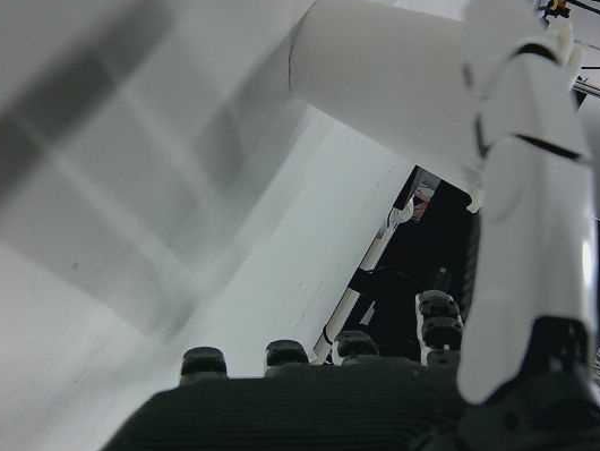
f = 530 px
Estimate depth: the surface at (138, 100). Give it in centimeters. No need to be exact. 17 centimeters
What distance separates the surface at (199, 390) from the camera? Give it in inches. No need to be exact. 4 inches
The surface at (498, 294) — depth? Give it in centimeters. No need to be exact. 8 centimeters
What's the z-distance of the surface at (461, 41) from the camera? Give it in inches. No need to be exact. 8 inches
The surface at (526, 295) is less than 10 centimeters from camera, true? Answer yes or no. yes
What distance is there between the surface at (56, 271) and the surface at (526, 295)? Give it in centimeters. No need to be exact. 14 centimeters
